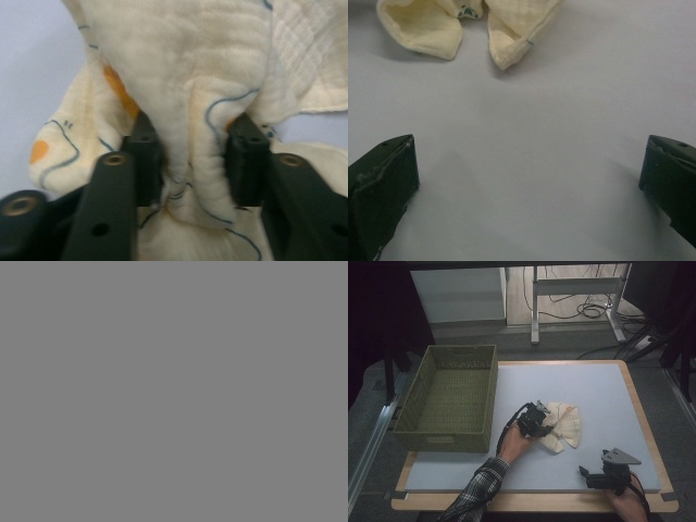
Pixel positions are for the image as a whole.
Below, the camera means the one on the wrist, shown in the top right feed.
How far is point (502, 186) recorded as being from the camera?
0.10 metres

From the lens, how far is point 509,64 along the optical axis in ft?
0.47

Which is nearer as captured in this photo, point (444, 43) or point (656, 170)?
point (656, 170)

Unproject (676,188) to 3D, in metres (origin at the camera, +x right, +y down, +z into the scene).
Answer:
(0.046, 0.017, 0.072)

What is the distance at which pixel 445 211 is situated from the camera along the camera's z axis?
97 mm

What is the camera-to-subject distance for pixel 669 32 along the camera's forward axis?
0.578 ft

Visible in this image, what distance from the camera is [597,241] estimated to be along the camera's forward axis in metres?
0.10

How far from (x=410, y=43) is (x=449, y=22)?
3.3cm

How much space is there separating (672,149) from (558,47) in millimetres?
109

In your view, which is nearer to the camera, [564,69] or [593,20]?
[564,69]

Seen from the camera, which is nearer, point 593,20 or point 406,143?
point 406,143

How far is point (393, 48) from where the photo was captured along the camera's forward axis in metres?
0.15

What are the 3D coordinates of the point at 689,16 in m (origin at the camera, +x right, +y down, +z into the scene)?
(0.129, -0.088, 0.189)

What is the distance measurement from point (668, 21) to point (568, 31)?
0.257 ft

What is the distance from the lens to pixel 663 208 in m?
0.08

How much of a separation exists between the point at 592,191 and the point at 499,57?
92mm

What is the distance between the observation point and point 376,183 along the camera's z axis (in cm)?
6.2

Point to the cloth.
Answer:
(424,22)
